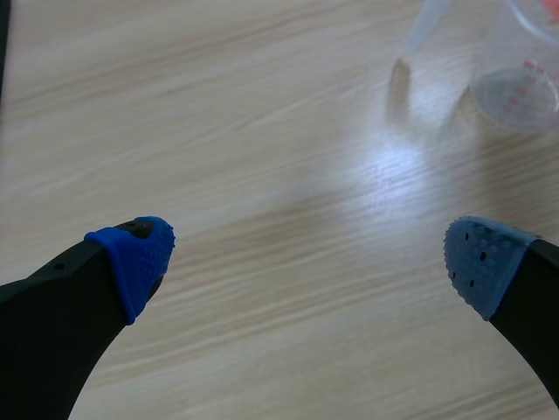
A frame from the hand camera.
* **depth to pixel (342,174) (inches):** 9.8
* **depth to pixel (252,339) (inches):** 8.4
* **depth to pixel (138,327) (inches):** 8.7
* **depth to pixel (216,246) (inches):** 9.4
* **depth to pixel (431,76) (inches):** 10.8
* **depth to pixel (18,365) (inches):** 2.4
